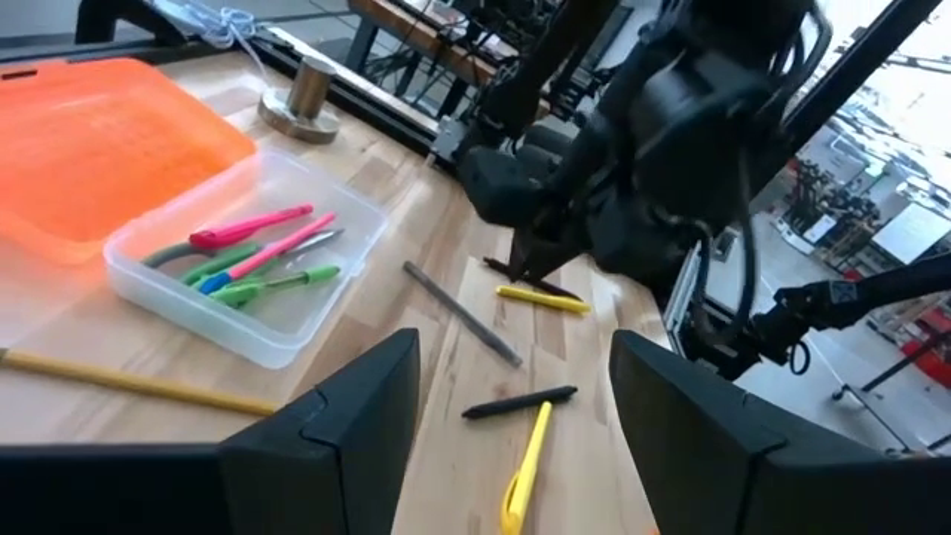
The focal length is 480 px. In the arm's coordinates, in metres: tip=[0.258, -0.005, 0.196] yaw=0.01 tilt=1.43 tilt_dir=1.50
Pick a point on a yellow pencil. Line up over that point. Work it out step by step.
Yellow pencil: pixel (156, 387)
Spot straight below the gripper: below the image
Gap right in the image ≈ -0.111 m
Gap up in the image ≈ 0.112 m
Image right, in the arm's axes = (cos(yaw), sin(yaw)) = (cos(0.01), sin(0.01)) = (1.000, 0.010)
Image up, in the arm's axes = (-sin(yaw), cos(yaw)) = (-0.010, 1.000)
Move = gap right × image right + gap up × image up = -0.111 × (1.000, 0.010) + 0.112 × (-0.010, 1.000) = (-0.112, 0.111) m
Goal = tip + move = (0.258, -0.005) + (-0.112, 0.111) = (0.146, 0.106) m
Distance to move = √((-0.112)² + 0.111²) = 0.158 m
Lined up before the move (within 0.02 m)? 0.158 ≥ 0.02, so no
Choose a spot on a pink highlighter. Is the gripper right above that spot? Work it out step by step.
Pink highlighter: pixel (242, 268)
Spot straight below the gripper: below the image
Gap right in the image ≈ -0.111 m
Gap up in the image ≈ 0.210 m
Image right, in the arm's axes = (cos(yaw), sin(yaw)) = (cos(0.01), sin(0.01)) = (1.000, 0.010)
Image up, in the arm's axes = (-sin(yaw), cos(yaw)) = (-0.010, 1.000)
Move = gap right × image right + gap up × image up = -0.111 × (1.000, 0.010) + 0.210 × (-0.010, 1.000) = (-0.113, 0.209) m
Goal = tip + move = (0.258, -0.005) + (-0.113, 0.209) = (0.145, 0.204) m
Distance to move = √((-0.113)² + 0.209²) = 0.238 m
Lined up (within 0.02 m)? 0.238 ≥ 0.02, so no
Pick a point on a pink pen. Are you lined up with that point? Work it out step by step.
Pink pen: pixel (213, 238)
Spot straight below the gripper: below the image
Gap right in the image ≈ -0.142 m
Gap up in the image ≈ 0.229 m
Image right, in the arm's axes = (cos(yaw), sin(yaw)) = (cos(0.01), sin(0.01)) = (1.000, 0.010)
Image up, in the arm's axes = (-sin(yaw), cos(yaw)) = (-0.010, 1.000)
Move = gap right × image right + gap up × image up = -0.142 × (1.000, 0.010) + 0.229 × (-0.010, 1.000) = (-0.144, 0.228) m
Goal = tip + move = (0.258, -0.005) + (-0.144, 0.228) = (0.114, 0.223) m
Distance to move = √((-0.144)² + 0.228²) = 0.270 m
Lined up (within 0.02 m)? 0.270 ≥ 0.02, so no
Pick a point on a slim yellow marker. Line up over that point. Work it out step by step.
Slim yellow marker: pixel (523, 480)
Spot straight below the gripper: below the image
Gap right in the image ≈ 0.127 m
Gap up in the image ≈ 0.140 m
Image right, in the arm's axes = (cos(yaw), sin(yaw)) = (cos(0.01), sin(0.01)) = (1.000, 0.010)
Image up, in the arm's axes = (-sin(yaw), cos(yaw)) = (-0.010, 1.000)
Move = gap right × image right + gap up × image up = 0.127 × (1.000, 0.010) + 0.140 × (-0.010, 1.000) = (0.126, 0.141) m
Goal = tip + move = (0.258, -0.005) + (0.126, 0.141) = (0.384, 0.136) m
Distance to move = √(0.126² + 0.141²) = 0.189 m
Lined up before the move (within 0.02 m)? 0.189 ≥ 0.02, so no
